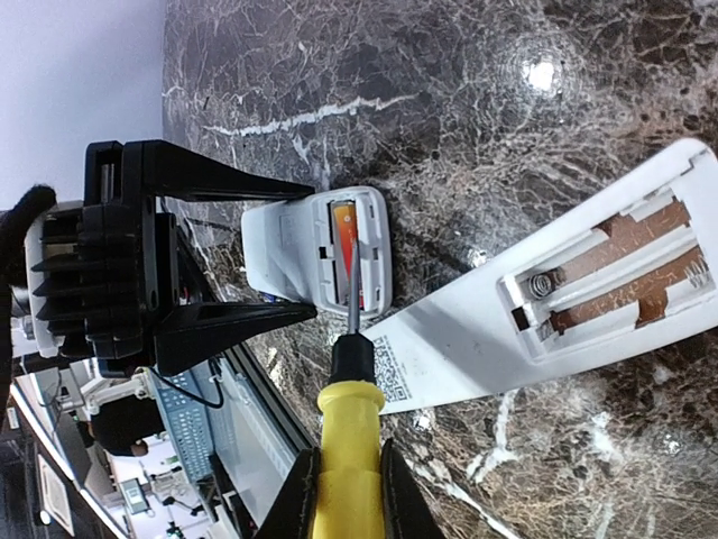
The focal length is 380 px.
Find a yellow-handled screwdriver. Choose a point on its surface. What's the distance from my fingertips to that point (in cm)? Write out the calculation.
Where the fingertips would meet: pixel (349, 465), depth ≈ 9.4 cm
Yellow-handled screwdriver: pixel (350, 511), depth ≈ 6.7 cm
Ahead = object depth - fingertip depth = 6.7 - 9.4 = -2.7 cm
Right of the fingertips ≈ 0.0 cm
Down from the fingertips ≈ -0.4 cm
Straight-line distance = sqrt(ahead^2 + right^2 + down^2) = sqrt((-2.7)^2 + 0.0^2 + (-0.4)^2) = 2.7 cm
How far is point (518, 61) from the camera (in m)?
0.092
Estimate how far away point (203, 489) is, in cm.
257.1
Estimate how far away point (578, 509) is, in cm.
9.9
